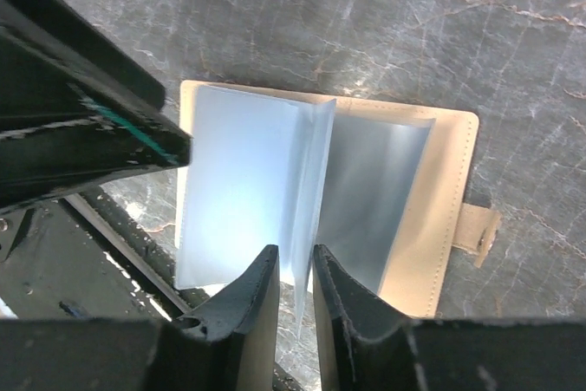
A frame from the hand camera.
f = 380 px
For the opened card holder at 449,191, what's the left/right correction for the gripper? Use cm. 7.1 cm right
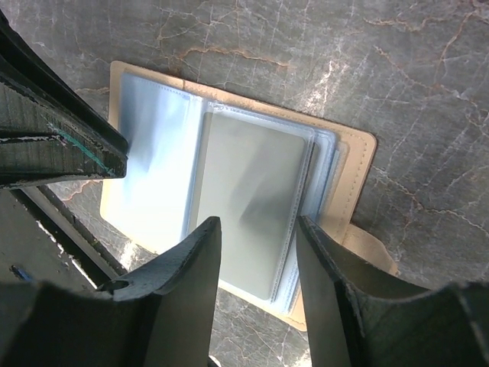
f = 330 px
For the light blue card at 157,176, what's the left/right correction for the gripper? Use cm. 6.0 cm left
